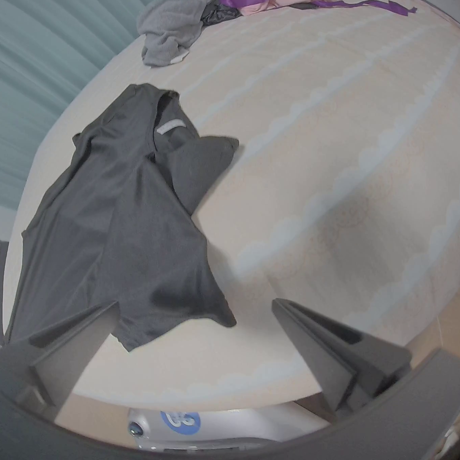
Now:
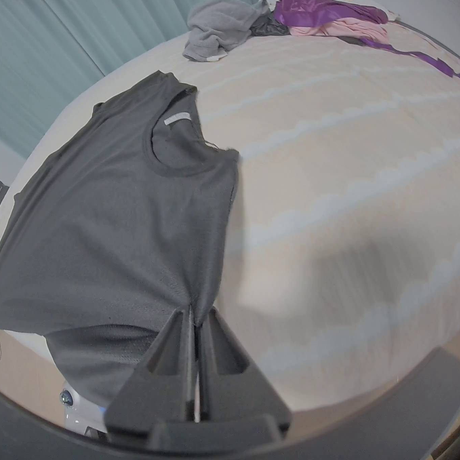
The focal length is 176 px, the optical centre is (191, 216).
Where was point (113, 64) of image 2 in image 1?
[71, 93]
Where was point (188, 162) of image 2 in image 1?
[199, 173]
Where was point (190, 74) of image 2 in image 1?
[160, 80]
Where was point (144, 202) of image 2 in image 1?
[169, 226]
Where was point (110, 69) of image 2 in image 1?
[70, 98]
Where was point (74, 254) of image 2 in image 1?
[110, 298]
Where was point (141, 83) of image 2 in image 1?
[113, 104]
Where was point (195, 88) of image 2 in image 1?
[175, 92]
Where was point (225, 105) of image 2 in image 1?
[212, 104]
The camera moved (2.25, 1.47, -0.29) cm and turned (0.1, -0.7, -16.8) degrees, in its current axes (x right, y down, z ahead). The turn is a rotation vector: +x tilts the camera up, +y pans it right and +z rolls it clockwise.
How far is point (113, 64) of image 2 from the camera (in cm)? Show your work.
In image 1: (71, 93)
Lens distortion: too large to triangulate
Estimated depth ~ 107.2 cm
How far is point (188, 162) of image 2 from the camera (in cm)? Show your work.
In image 1: (199, 173)
Lens distortion: small
Corrected for the turn = (199, 173) rotated by (-0.1, 0.7, 16.8) degrees = (213, 178)
Disparity in x = 213 - 188 = 25 px
Pixels from centre = 213 - 191 = 22 px
Depth = (focal length * move right - pixels from centre * move ahead) / disparity = (176 * 2.25 - 22 * (-0.29)) / 25 = (396 - (-6.38)) / 25 = 402.38 / 25 = 16.1 cm
